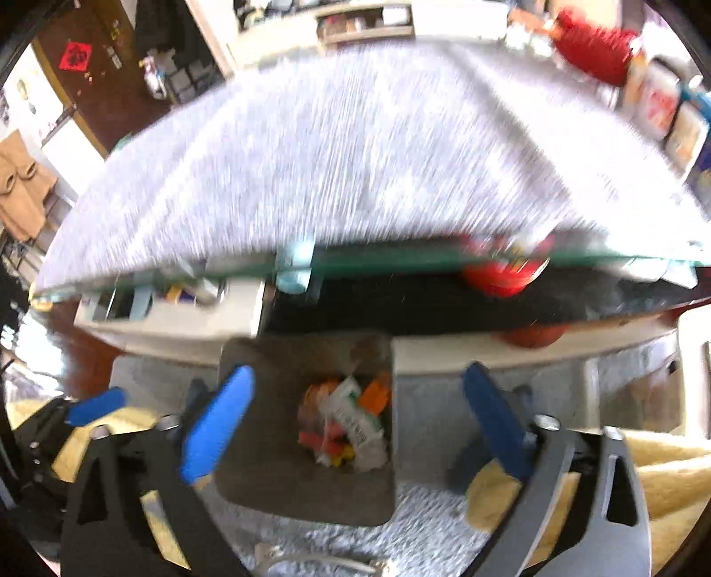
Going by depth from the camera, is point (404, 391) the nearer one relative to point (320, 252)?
No
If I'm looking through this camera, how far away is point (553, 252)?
10 cm
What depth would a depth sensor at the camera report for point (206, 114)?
28 cm
